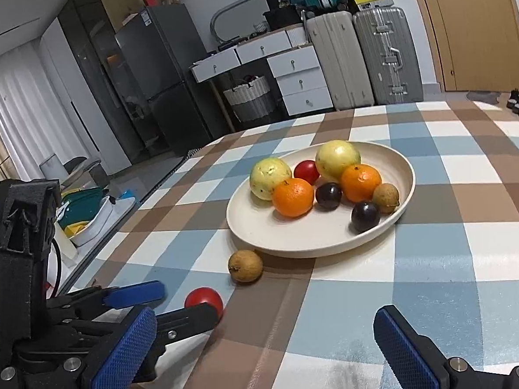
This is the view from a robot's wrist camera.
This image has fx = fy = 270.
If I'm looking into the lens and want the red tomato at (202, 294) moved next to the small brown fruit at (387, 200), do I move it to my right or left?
Left

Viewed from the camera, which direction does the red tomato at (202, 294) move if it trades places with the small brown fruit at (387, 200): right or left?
Right

